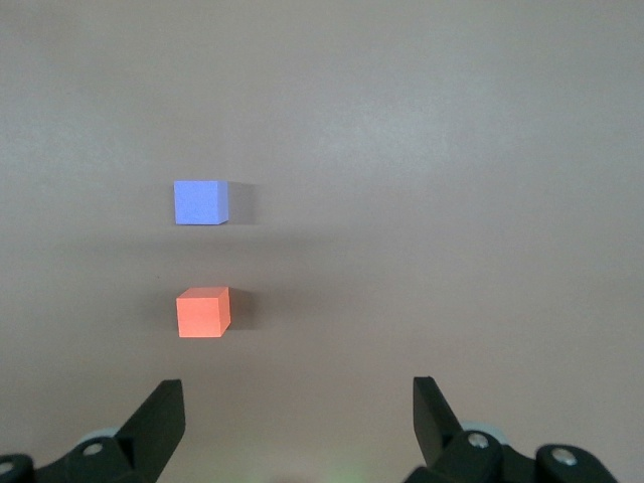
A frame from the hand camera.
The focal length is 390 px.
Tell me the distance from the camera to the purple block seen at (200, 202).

0.535 m

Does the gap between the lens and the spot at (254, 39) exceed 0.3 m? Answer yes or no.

Yes

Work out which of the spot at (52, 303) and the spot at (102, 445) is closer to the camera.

The spot at (102, 445)

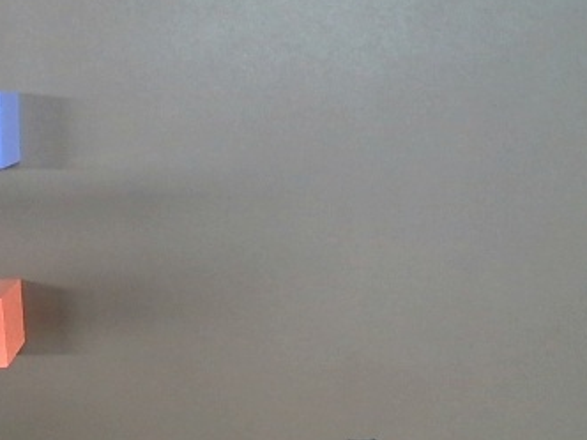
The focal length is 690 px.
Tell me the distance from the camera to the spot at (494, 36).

0.604 m

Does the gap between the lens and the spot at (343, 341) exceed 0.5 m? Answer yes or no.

Yes

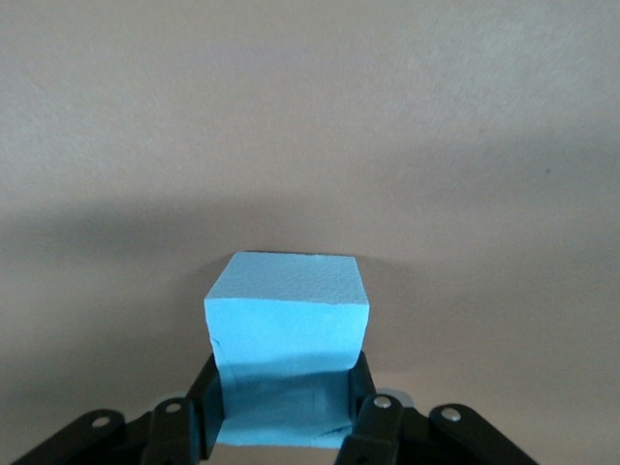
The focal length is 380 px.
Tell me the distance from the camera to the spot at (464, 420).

0.103 m

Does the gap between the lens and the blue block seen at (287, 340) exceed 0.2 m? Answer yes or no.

No

